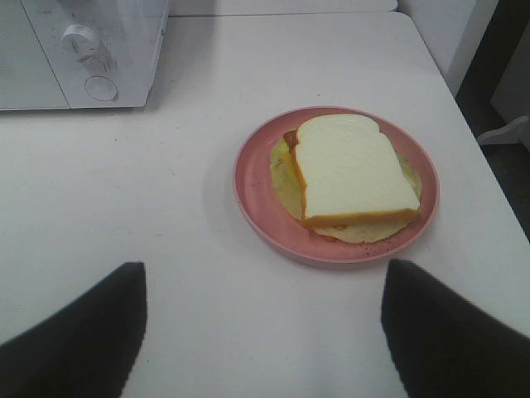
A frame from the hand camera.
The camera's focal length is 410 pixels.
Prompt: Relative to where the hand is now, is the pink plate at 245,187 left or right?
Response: Left

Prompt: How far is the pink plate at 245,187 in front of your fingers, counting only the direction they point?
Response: 309 millimetres

